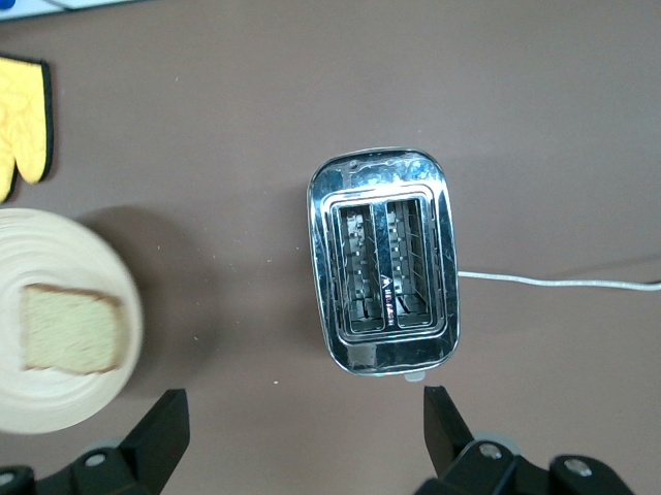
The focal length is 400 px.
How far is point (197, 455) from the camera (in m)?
0.650
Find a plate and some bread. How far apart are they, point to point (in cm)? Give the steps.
Plate: at (46, 248), depth ~ 59.3 cm
Bread: at (76, 332), depth ~ 59.8 cm
Difference in the image plane ~ 13.5 cm
Depth difference = 59.8 - 59.3 = 0.5 cm
Total distance = sqrt(difference in the image plane**2 + depth difference**2) = sqrt(13.5**2 + 0.5**2) = 13.5 cm
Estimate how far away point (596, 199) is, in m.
0.587
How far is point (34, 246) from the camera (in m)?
0.593
